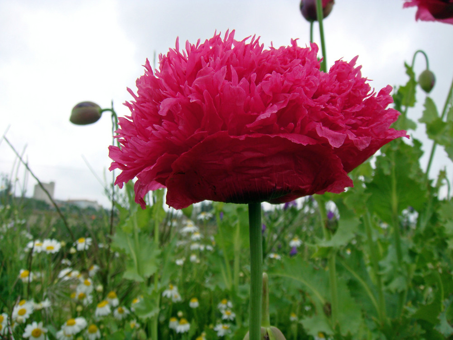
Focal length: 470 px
Along the camera's viewing axis, the pink poppy flower at x=248, y=124 is 0.167 m out.
Along the camera's viewing axis, the point at x=290, y=184 is 0.173 m out.
Along the camera's viewing axis, the point at x=327, y=77 is 0.180 m out.
Along the camera's viewing axis, the point at x=330, y=118 is 0.171 m out.
